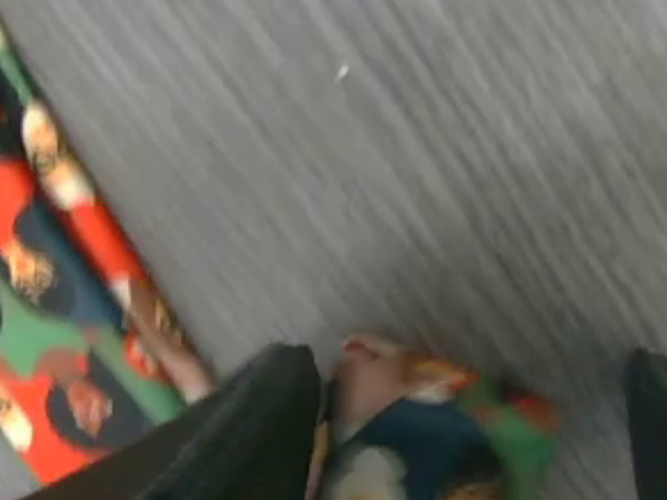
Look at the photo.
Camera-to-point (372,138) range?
5.8 inches
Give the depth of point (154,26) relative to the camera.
6.0 inches
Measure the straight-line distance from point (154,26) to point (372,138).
1.6 inches
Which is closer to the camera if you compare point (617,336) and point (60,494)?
Point (60,494)
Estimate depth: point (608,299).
5.7 inches
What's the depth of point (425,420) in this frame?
5.6 inches
